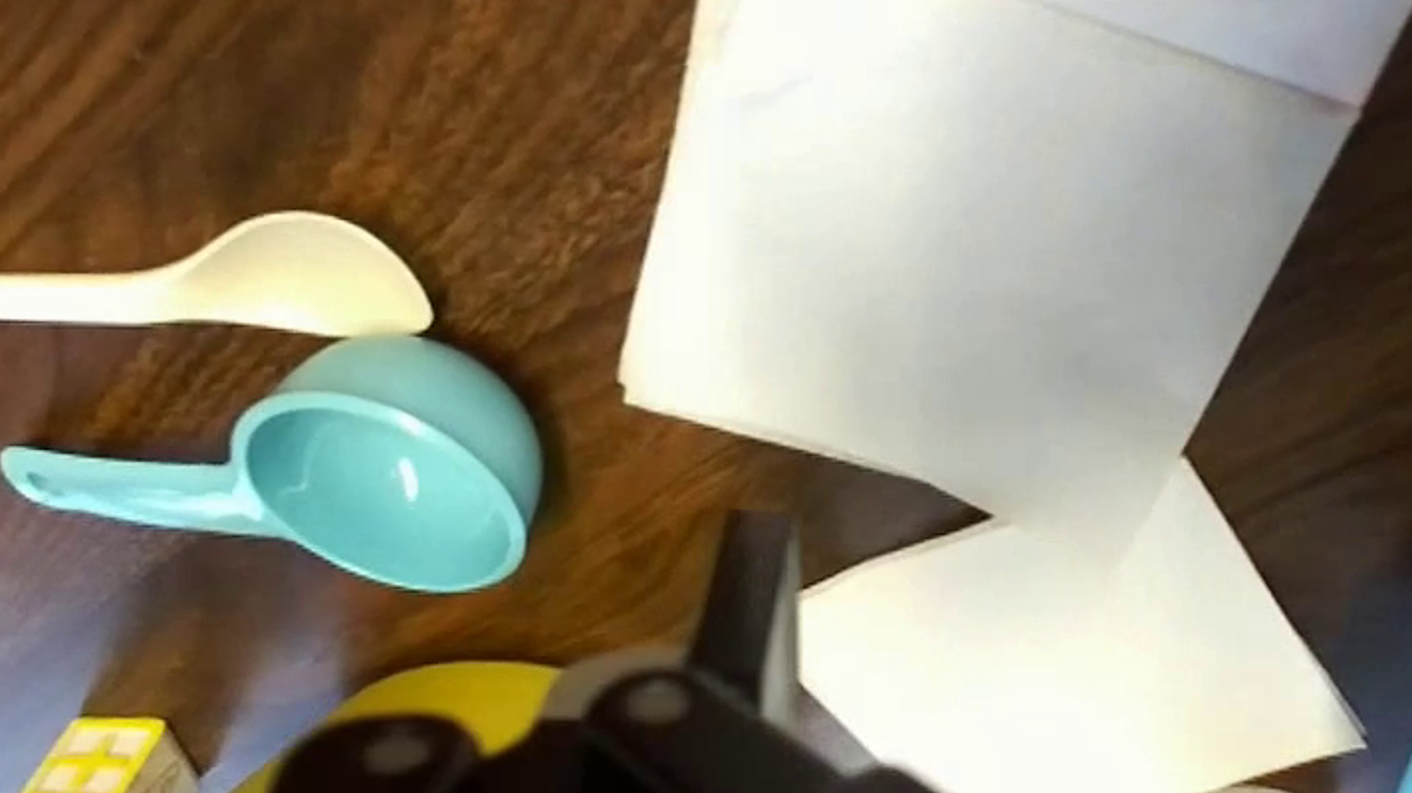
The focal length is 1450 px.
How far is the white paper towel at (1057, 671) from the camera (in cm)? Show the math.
Actual size ≈ 12.2 cm
Opposite edges: (854, 736), (1274, 603)
Size in pixels = √((1274 - 854)² + (736 - 603)²) = 441 px
Distance = focal length × actual size / size in pixels = 1450 × 12.2 / 441 = 40.1 cm
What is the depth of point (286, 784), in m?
0.104
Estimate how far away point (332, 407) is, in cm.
28.6
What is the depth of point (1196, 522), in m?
0.340
